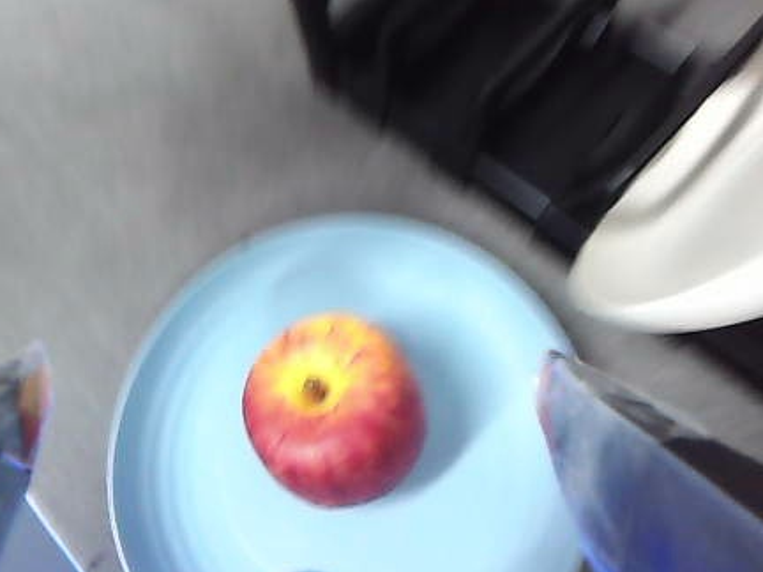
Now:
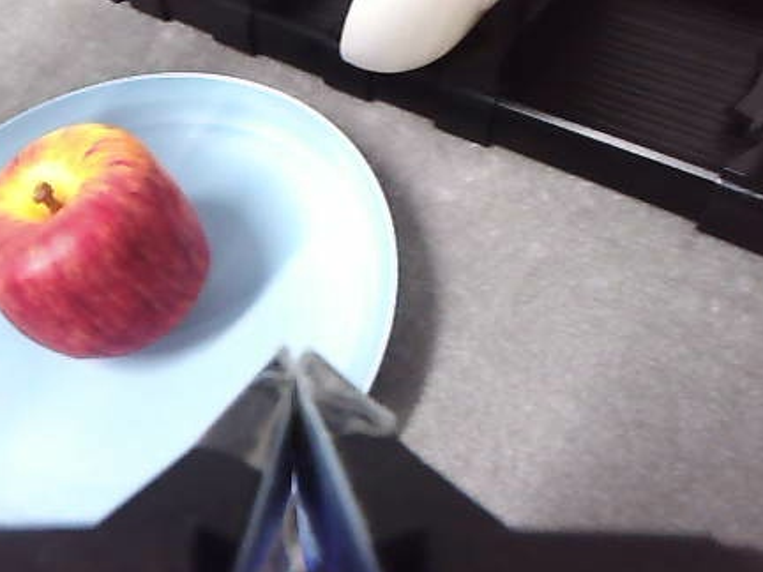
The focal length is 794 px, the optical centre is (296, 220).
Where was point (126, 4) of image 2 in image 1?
[344, 100]
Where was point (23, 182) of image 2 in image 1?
[294, 368]
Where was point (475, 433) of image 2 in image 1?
out of view
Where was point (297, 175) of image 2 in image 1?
[503, 341]
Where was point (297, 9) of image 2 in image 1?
[512, 149]
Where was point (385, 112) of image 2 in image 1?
hidden
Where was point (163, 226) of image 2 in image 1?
[408, 432]
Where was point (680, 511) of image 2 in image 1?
out of view
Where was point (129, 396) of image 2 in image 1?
[347, 522]
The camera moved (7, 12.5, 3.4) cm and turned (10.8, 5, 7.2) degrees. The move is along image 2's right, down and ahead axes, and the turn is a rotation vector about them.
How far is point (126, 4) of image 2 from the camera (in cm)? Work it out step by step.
In image 1: (344, 100)
Lens distortion: small
Without the rotation = (344, 100) rotated by (-10.8, -5, -7.2) degrees = (269, 250)
Disparity in y = 250 − 4 = 246 px
Pixels from centre = 250 − 220 = 30 px
Depth = (focal length × move down − pixels from centre × move ahead) ÷ disparity = (794 × 12.5 − 30 × 3.4) ÷ 246 = (9925 − 102) ÷ 246 = 9823 ÷ 246 = 39.9 cm
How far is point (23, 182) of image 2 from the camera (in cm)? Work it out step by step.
In image 1: (294, 368)
Lens distortion: small
Without the rotation = (294, 368) rotated by (-10.8, -5, -7.2) degrees = (252, 534)
Disparity in y = 534 − 182 = 352 px
Pixels from centre = 534 − 220 = 314 px
Depth = (focal length × move down − pixels from centre × move ahead) ÷ disparity = (794 × 12.5 − 314 × 3.4) ÷ 352 = (9925 − 1067.6) ÷ 352 = 8857.4 ÷ 352 = 25.2 cm
